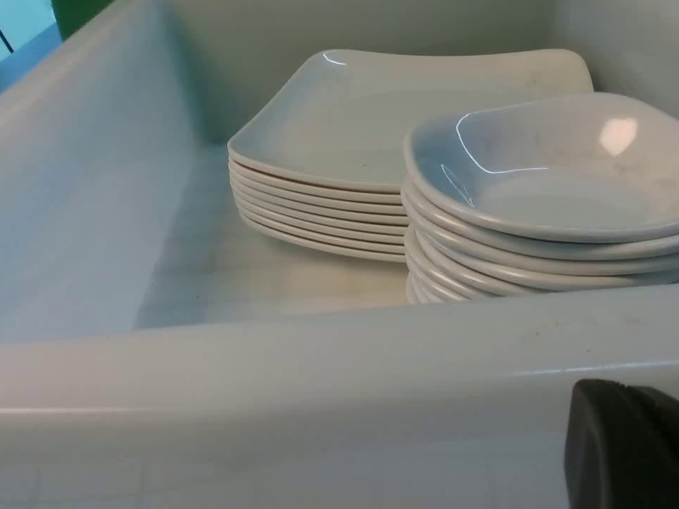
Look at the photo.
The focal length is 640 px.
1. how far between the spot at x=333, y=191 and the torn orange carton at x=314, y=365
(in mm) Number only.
not found
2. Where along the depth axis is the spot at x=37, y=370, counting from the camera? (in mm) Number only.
143
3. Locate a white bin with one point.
x=279, y=367
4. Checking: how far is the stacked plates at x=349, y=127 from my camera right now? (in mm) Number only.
456
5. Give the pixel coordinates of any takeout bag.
can't see any takeout bag
